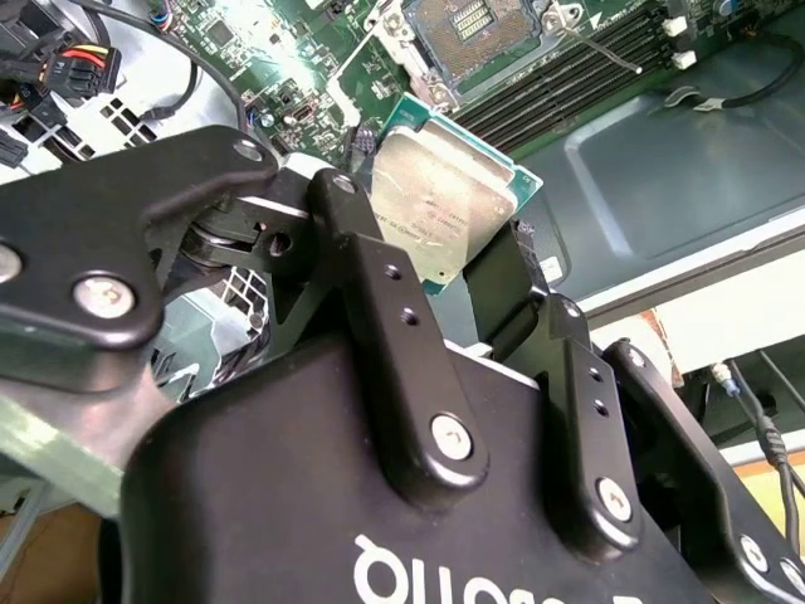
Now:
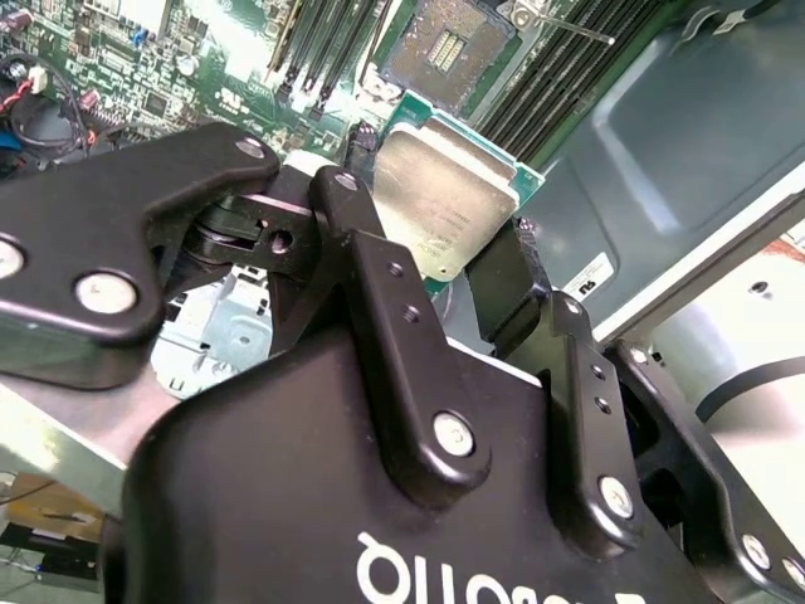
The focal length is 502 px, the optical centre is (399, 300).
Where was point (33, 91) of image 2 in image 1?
out of view
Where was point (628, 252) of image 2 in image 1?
[579, 262]
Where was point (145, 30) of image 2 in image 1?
out of view
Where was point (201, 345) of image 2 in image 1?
hidden
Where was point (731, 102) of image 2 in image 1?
[696, 168]
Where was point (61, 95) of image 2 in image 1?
out of view
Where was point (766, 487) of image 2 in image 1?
hidden
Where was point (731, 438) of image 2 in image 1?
hidden
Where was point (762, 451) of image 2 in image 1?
hidden
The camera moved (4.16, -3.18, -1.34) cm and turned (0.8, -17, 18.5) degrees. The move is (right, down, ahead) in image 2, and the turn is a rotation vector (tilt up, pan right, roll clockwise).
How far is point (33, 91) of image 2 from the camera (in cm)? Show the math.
Match in image 1: out of view, so can't triangulate
Depth by eye: about 28.3 cm
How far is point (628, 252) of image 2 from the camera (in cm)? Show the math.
Match in image 1: (579, 262)
Lens distortion: small
Corrected for the turn = (579, 262) rotated by (-0.8, 17, -18.5) degrees = (744, 172)
Disparity in x = 744 - 628 = 116 px
Pixels from centre = 744 - 399 = 345 px
Depth = (focal length * move right - pixels from centre * move ahead) / disparity = (502 * 4.16 - 345 * (-1.34)) / 116 = (2088.32 - (-462.3)) / 116 = 2550.62 / 116 = 22.0 cm
